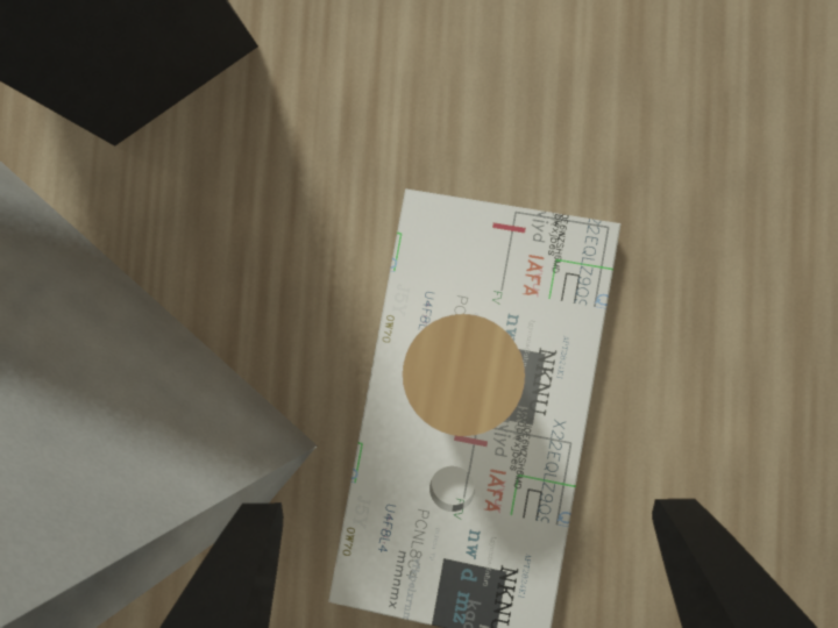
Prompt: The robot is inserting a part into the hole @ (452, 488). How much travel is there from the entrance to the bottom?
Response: 0.4 inches

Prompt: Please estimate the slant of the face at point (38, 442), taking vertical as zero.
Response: 0°

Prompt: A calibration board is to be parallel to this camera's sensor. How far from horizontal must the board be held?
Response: 6°

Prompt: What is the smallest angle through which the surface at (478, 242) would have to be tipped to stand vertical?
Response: 90°

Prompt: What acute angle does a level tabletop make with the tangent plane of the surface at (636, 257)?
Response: 0°

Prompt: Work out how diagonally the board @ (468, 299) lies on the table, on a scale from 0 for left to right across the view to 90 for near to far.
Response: 80°

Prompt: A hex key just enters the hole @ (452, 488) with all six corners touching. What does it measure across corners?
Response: 0.5 inches

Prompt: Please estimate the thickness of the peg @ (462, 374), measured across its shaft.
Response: 1.0 inches

